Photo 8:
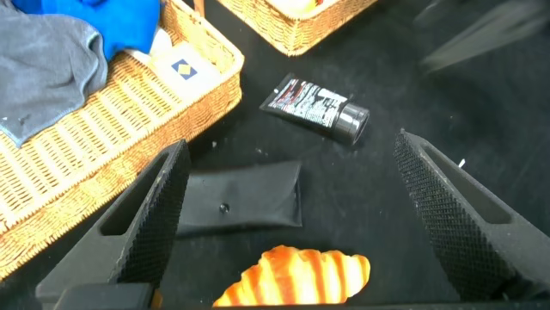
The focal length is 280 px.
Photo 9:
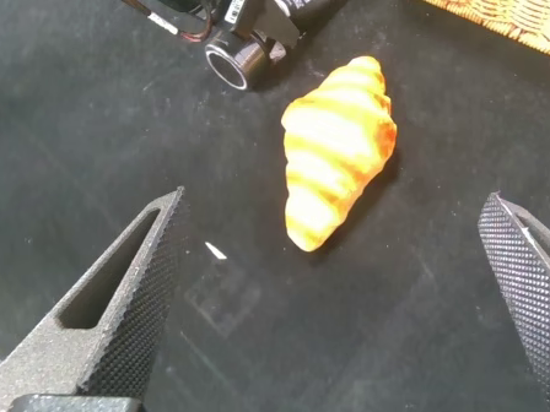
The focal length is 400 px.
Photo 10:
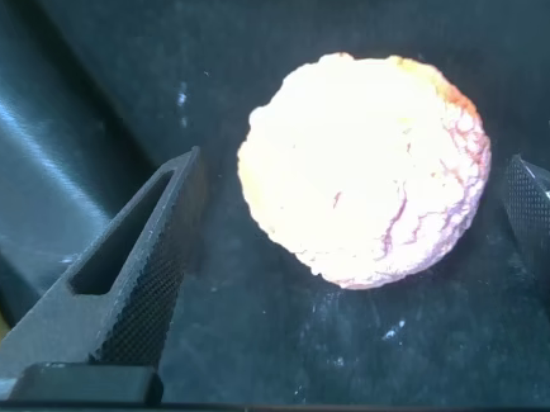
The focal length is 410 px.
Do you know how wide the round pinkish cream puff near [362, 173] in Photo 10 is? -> Somewhere near 3 inches.
